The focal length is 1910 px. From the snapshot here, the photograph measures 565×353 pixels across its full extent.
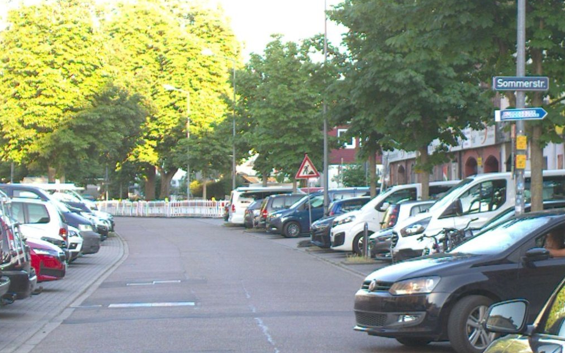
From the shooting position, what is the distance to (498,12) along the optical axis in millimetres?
30706

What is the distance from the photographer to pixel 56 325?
2374 centimetres

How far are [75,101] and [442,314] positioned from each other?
6030 cm

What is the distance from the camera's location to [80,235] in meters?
38.3

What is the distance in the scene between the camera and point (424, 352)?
1877 centimetres

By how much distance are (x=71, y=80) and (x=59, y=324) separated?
53.4 m

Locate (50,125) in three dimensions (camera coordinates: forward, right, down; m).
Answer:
(77.63, -9.39, -2.04)

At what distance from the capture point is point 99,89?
77.7 metres

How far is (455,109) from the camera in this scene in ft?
147

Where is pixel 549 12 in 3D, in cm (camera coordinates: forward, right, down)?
(3136, 435, -266)

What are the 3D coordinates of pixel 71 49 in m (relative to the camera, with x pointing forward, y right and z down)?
(78.21, -8.62, -5.14)

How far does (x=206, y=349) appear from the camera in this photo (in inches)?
762

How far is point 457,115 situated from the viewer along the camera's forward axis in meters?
46.4

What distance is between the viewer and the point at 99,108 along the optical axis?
253ft
